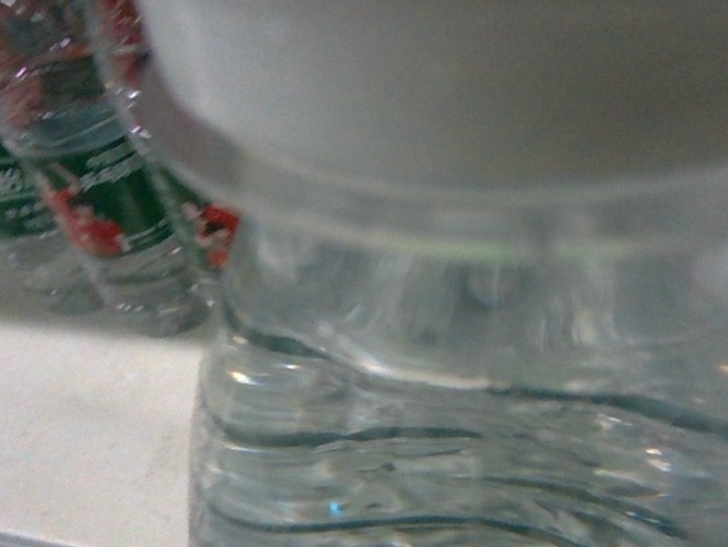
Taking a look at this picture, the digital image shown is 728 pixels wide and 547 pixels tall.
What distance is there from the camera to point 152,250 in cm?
29.0

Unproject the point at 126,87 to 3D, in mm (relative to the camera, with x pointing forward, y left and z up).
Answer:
(226, 87, 68)

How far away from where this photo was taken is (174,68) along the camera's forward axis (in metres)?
0.215

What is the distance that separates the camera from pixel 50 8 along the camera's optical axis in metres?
0.226

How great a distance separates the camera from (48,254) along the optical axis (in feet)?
1.065

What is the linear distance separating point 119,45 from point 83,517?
0.630 ft

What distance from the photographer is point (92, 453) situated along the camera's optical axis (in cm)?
28.1

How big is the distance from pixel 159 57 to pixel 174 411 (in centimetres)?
16.6

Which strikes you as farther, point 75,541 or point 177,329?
point 177,329

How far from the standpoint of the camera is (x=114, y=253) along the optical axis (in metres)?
0.286

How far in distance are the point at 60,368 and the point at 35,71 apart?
162mm

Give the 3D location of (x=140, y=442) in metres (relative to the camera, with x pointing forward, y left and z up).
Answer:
(0.281, 0.105, -0.079)

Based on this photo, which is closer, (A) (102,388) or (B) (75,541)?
(B) (75,541)

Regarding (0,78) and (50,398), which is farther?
(50,398)

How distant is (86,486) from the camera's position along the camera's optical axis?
0.268 meters

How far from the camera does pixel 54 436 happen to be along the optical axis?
0.956ft

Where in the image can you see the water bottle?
(505, 433)
